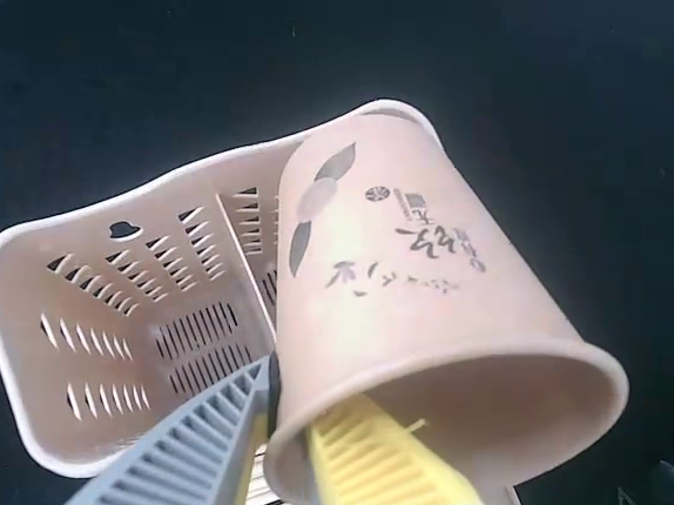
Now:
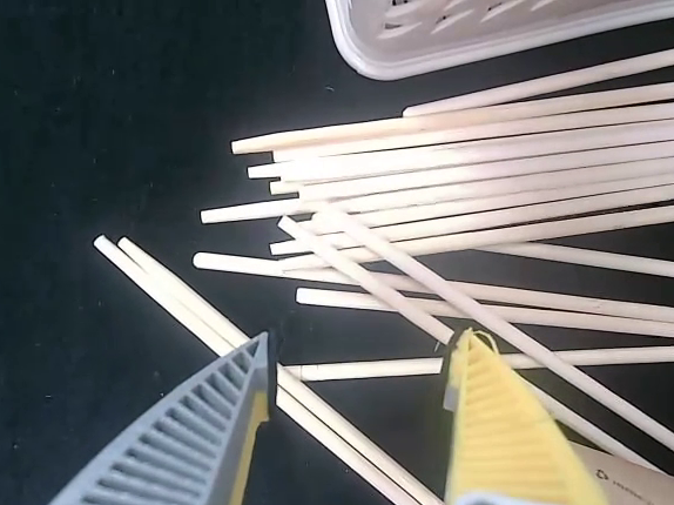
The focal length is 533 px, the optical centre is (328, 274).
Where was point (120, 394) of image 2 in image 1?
out of view
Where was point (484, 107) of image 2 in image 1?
hidden
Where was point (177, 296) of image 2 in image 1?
out of view
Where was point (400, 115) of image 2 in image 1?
hidden
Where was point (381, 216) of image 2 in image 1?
hidden
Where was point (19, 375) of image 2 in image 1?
out of view
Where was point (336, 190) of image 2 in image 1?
hidden
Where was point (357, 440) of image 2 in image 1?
out of view
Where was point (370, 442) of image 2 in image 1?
out of view
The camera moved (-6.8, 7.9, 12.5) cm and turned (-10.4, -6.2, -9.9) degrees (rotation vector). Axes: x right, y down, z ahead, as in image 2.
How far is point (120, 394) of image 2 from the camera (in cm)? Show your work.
Same point in image 1: out of view, so can't triangulate
Depth by eye ≈ 19.6 cm
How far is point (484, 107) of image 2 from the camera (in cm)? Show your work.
Same point in image 1: hidden, so can't triangulate
Depth by eye ≈ 19.6 cm
